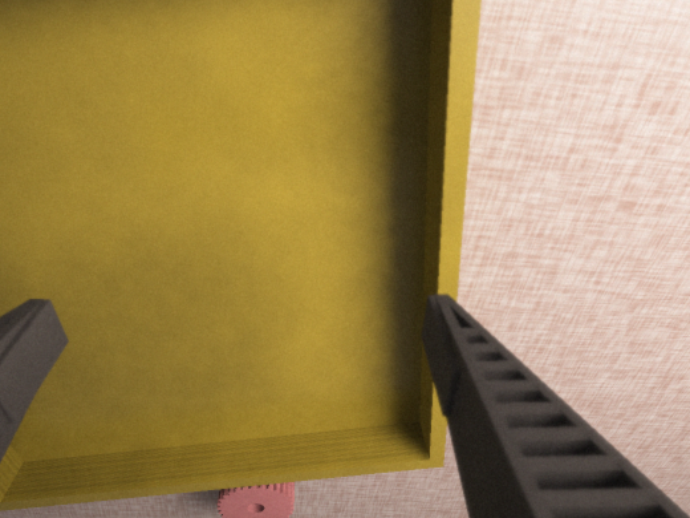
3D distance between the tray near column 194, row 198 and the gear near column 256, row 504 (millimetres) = 181
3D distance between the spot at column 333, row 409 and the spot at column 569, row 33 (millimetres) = 190
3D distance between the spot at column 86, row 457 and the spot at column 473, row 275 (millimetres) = 223
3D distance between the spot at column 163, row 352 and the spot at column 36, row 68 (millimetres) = 123
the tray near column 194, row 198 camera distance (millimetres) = 163
